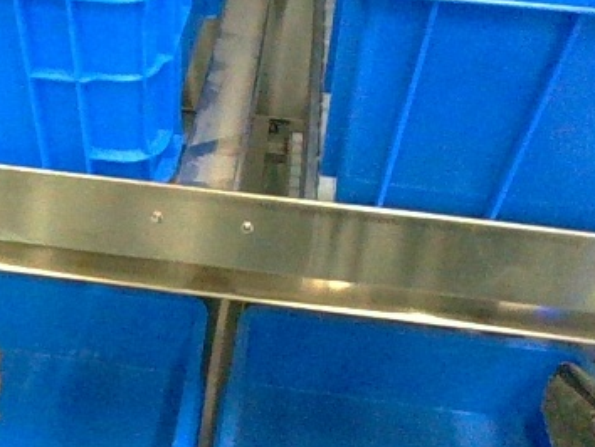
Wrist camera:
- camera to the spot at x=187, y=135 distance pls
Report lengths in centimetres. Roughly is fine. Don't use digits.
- Forty-four centimetres.
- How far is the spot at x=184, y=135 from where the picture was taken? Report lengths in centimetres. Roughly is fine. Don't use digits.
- Forty-four centimetres.
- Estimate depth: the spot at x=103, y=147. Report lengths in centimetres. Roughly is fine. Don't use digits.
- Thirty-nine centimetres.
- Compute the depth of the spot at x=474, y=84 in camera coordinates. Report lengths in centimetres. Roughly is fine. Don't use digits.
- Thirty-five centimetres.
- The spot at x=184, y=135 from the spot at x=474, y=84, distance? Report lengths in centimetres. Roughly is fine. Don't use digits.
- Nineteen centimetres.
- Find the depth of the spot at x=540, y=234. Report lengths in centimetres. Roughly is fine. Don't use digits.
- Thirty-six centimetres.
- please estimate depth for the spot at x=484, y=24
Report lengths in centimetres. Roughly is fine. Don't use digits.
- Thirty-three centimetres.
